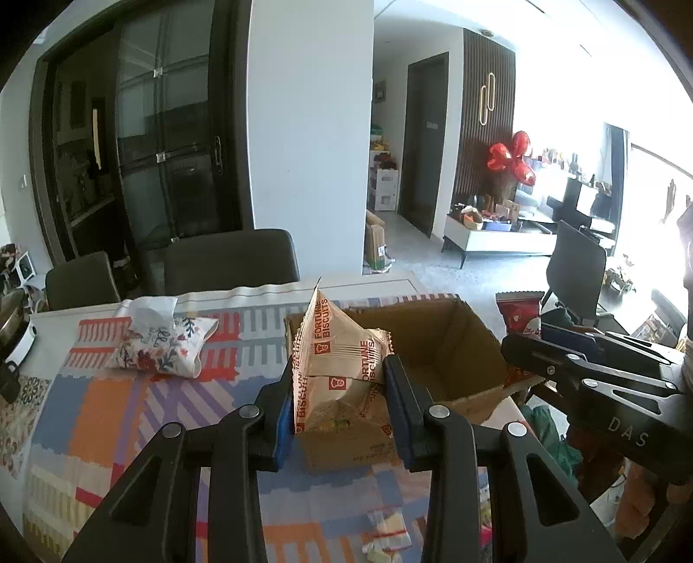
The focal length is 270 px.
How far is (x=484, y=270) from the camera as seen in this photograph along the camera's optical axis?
7.324 feet

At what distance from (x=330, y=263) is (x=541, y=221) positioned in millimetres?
2715

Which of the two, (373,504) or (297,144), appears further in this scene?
(297,144)

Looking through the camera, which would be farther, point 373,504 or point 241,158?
point 241,158

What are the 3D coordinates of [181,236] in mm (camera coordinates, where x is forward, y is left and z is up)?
(1305, 929, 335)

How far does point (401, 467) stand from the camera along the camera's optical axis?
11.22 inches

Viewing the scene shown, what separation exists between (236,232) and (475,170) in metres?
2.332

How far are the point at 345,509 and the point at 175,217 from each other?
1532 millimetres

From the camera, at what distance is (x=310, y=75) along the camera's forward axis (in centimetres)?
90.5

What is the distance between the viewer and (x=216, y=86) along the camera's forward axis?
884 mm

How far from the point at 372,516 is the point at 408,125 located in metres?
3.576

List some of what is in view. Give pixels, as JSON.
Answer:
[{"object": "tan crinkled biscuit packet", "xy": [338, 368]}]

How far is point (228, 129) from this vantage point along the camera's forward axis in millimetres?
1033

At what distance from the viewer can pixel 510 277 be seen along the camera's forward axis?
2138mm

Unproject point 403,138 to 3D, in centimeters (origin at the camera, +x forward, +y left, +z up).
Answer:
(293.0, -77.1, 199.1)

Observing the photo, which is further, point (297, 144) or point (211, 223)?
point (211, 223)

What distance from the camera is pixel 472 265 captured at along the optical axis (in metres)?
2.276

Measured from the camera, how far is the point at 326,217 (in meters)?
1.347
